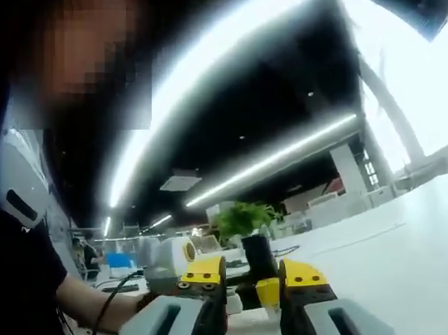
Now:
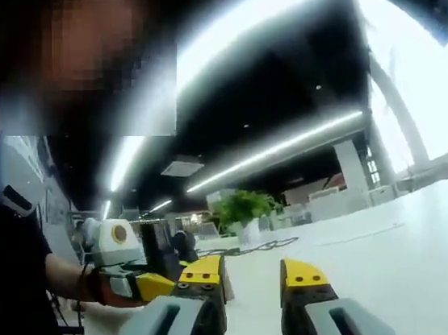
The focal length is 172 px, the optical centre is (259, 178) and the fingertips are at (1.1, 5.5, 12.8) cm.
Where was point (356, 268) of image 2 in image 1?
[357, 271]
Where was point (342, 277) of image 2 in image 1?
[343, 280]
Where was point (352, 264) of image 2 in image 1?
[353, 267]
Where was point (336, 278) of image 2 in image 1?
[336, 281]
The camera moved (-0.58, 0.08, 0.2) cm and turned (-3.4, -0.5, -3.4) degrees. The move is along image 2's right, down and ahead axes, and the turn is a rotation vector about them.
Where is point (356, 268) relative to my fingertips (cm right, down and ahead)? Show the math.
Match in image 1: (357, 271)
Lens distortion: too large to triangulate
Estimated depth ≈ 23.4 cm
Right of the camera ≈ 17.0 cm
Down from the camera ≈ 15.9 cm
Offset = (right, down, depth) − fingertips = (17.0, 15.9, 23.4) − (1.1, 5.5, 12.8) = (15.9, 10.4, 10.6) cm
Between the fingers? no
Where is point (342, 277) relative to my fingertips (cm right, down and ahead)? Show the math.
Match in image 1: (343, 280)
Lens distortion: too large to triangulate
Estimated depth ≈ 22.4 cm
Right of the camera ≈ 13.8 cm
Down from the camera ≈ 16.5 cm
Offset = (right, down, depth) − fingertips = (13.8, 16.5, 22.4) − (1.1, 5.5, 12.8) = (12.7, 11.0, 9.6) cm
Between the fingers? no
